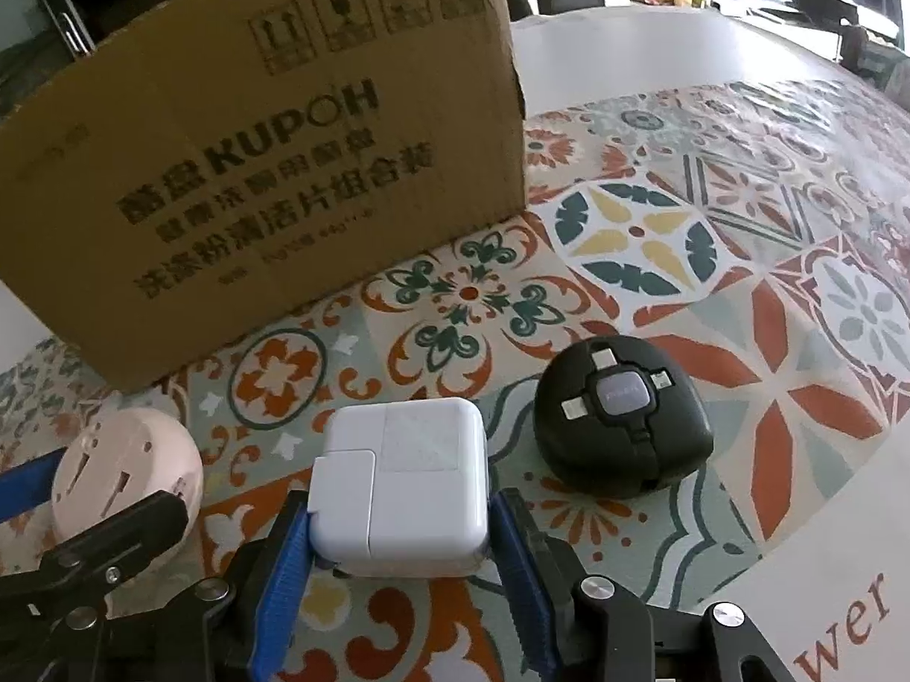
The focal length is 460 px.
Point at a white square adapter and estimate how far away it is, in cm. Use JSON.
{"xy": [396, 496], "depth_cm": 10.5}
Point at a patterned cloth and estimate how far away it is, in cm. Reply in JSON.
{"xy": [632, 228], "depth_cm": 19.4}
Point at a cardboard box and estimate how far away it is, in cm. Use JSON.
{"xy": [301, 123], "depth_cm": 14.3}
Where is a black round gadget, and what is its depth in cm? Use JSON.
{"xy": [619, 412], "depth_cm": 12.1}
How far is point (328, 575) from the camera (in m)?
0.142
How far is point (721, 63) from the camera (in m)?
0.294
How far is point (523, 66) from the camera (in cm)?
33.4
